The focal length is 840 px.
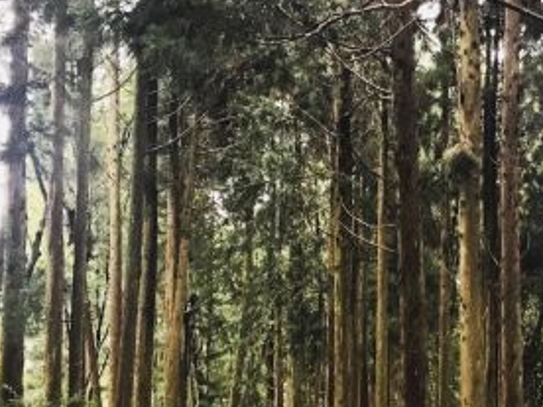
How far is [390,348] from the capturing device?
1682cm

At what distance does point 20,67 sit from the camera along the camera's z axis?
14.3 meters

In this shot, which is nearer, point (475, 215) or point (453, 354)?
point (475, 215)

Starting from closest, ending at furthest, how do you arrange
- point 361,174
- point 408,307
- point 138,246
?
1. point 408,307
2. point 138,246
3. point 361,174

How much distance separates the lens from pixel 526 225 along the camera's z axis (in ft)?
54.3

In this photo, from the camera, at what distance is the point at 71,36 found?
570 inches

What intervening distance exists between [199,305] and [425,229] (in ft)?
25.1

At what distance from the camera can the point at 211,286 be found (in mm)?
19310

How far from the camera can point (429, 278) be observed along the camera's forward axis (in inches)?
633

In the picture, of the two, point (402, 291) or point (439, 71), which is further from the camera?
point (439, 71)

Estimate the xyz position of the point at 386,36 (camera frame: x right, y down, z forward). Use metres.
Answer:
(1.37, -1.98, 9.94)

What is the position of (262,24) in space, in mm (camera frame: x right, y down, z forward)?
(-85, -2005, 9542)

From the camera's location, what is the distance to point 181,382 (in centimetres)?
1344

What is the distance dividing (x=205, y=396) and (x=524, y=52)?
13413mm

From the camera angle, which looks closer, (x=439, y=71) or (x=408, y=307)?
(x=408, y=307)

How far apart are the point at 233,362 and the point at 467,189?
1442cm

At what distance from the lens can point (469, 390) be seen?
8.97 m

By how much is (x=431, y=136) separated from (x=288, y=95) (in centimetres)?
265

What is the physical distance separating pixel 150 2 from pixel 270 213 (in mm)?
8539

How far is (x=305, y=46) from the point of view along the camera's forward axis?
1070 cm

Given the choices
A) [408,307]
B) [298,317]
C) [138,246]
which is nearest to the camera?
[408,307]

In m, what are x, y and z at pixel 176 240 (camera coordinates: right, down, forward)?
(-1.49, 0.60, 13.44)

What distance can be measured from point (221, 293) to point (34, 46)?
24.5 ft
